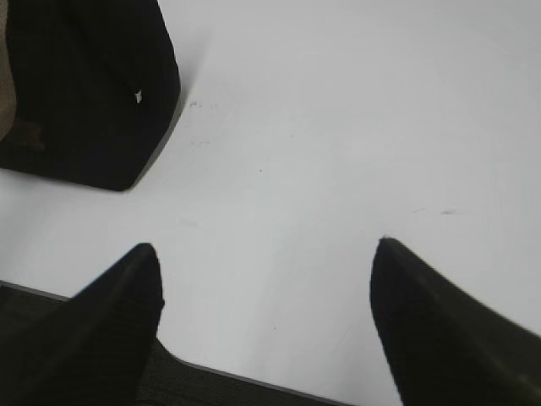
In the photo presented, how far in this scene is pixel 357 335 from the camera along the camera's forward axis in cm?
32.1

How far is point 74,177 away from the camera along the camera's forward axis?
39.0cm

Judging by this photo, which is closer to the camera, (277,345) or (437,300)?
(437,300)

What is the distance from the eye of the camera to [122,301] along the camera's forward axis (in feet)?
0.301

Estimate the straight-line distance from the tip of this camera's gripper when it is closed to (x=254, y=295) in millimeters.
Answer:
229

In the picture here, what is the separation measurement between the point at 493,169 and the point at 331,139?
15.8 cm

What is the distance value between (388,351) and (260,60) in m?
0.442

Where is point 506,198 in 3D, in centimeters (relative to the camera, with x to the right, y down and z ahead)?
(21.7, 1.0, 38.8)

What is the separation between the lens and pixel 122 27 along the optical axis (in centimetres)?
35.2

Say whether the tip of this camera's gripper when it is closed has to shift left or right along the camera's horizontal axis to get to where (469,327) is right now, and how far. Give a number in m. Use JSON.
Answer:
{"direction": "right", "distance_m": 0.037}

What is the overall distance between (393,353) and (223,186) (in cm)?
30.8

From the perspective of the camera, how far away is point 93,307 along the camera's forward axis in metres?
0.084

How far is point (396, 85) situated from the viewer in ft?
1.558

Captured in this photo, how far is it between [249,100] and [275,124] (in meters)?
0.047

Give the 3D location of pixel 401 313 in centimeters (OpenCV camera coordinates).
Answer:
(3.1, 3.0, 10.0)

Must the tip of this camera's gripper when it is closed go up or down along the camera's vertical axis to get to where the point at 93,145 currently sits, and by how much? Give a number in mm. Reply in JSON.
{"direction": "up", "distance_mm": 62}

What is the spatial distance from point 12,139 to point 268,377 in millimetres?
293

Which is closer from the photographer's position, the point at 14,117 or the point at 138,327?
the point at 138,327

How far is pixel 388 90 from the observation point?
0.471 m

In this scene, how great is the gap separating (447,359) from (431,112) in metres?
0.416

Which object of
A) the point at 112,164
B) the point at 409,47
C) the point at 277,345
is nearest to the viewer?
the point at 277,345

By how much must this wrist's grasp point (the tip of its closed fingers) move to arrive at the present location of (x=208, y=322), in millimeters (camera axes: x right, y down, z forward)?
(-49, 81, 208)

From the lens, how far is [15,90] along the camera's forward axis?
323 mm

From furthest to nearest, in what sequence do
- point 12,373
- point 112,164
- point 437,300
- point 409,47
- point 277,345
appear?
point 409,47, point 112,164, point 277,345, point 437,300, point 12,373

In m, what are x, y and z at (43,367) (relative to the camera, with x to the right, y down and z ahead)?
(-0.035, 0.028, 0.064)

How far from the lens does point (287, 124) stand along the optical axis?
0.445 meters
